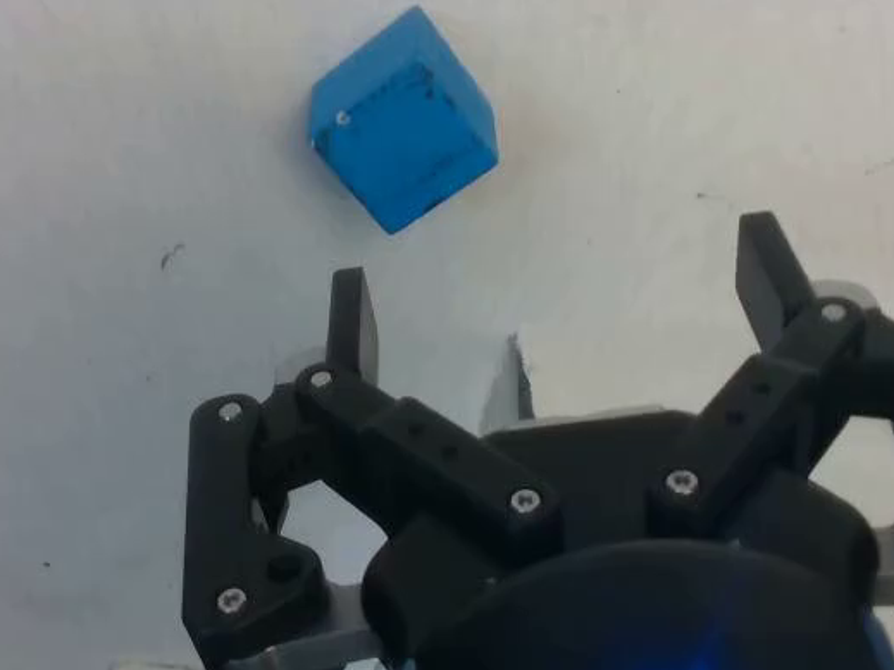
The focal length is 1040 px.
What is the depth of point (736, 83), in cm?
40.9
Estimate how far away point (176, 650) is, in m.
0.619
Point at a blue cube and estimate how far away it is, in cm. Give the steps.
Position in the image: (402, 119)
Opposite edges: (350, 55), (454, 194)
Size in the image = √((454 − 350)² + (194 − 55)²) = 174 px
Real size ≈ 6.6 cm
Depth = focal length × real size / size in the image = 1040 × 6.6 / 174 = 39.4 cm
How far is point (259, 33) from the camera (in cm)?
39.3
